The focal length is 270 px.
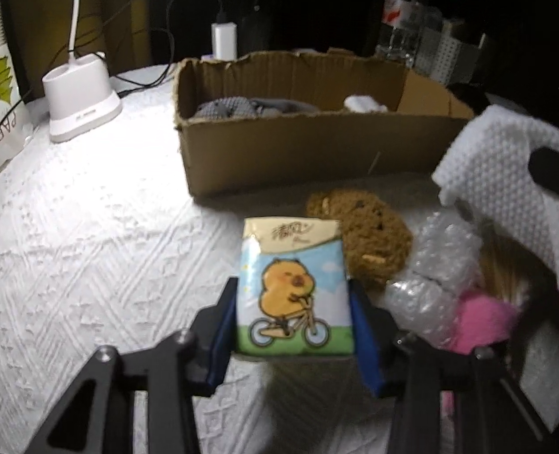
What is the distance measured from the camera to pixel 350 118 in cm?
15.8

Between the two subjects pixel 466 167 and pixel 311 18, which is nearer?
pixel 466 167

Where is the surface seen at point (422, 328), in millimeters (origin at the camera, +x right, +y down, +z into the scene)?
(72, 52, 118)

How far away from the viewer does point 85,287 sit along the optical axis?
14.0cm

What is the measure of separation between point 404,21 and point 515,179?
0.363 meters

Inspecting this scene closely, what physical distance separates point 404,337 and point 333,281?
38 millimetres

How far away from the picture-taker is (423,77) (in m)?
0.247

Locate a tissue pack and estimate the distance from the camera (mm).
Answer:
(294, 287), 103 mm

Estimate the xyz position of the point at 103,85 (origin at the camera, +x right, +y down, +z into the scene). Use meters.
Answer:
(-0.231, -0.179, 0.263)

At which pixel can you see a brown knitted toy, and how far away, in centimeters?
(361, 229), 15.0 centimeters

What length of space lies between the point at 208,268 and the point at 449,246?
140 mm

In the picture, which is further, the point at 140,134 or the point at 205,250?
the point at 140,134

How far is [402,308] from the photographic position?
0.409 ft

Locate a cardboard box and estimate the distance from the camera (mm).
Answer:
(316, 145), 174 mm

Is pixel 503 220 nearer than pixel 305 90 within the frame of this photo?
Yes

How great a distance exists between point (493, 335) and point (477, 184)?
0.081 m

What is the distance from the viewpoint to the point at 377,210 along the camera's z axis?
6.28 inches

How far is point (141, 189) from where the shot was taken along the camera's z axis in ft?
0.647

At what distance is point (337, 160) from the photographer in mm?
194

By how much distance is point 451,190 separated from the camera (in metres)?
0.118
